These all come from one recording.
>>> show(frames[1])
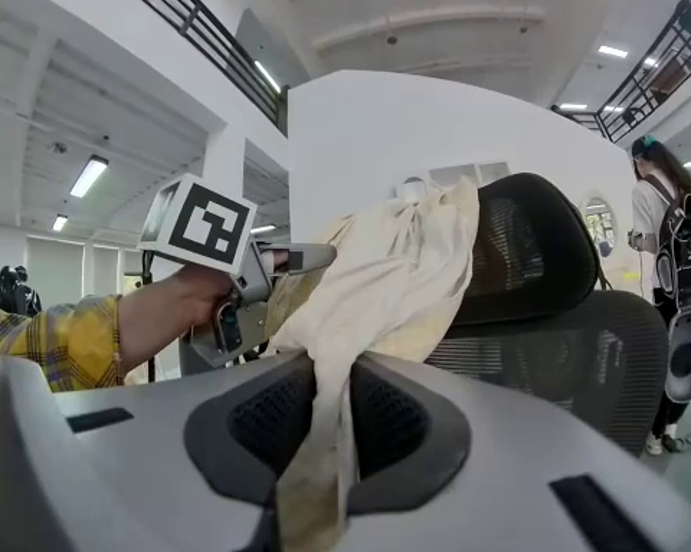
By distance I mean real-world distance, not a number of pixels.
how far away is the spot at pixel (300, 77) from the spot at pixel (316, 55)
102 cm
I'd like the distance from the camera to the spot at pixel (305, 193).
Approximately 213 cm.
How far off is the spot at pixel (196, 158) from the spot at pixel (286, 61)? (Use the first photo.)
I'd say 263 cm.
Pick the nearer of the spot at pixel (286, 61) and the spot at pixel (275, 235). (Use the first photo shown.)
The spot at pixel (286, 61) is closer to the camera.
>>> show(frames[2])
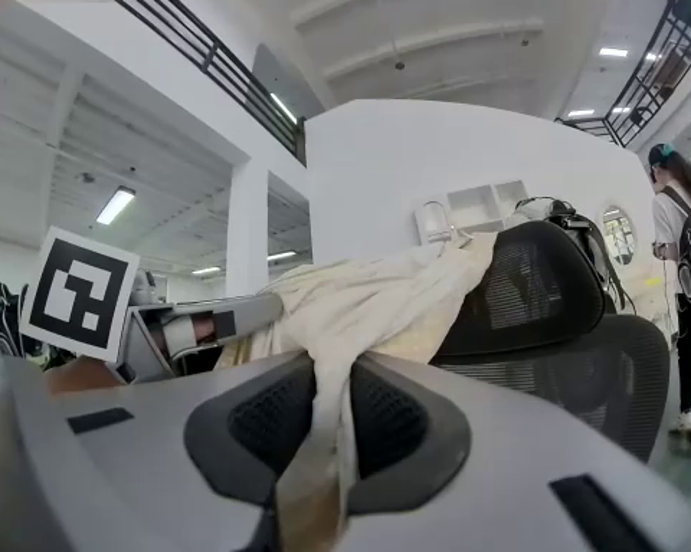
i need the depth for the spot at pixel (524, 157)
It's about 160 cm away.
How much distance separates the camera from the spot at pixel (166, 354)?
About 11 cm.
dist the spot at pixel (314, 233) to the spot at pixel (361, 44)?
447 cm or so.
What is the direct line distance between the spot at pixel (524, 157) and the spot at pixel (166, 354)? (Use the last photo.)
Somewhere around 266 cm.
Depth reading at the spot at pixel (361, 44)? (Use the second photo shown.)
303 cm.
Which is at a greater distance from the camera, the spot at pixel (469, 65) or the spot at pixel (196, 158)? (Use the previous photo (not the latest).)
Looks like the spot at pixel (469, 65).
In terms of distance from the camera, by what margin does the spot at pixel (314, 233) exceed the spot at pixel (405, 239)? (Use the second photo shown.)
36 cm farther.
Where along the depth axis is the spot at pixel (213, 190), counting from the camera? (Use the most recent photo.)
The camera is 225 cm from the spot at pixel (213, 190).
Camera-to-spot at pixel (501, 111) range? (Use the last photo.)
Maybe 168 cm.
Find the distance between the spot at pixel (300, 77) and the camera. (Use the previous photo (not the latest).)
Looks like 304 cm.
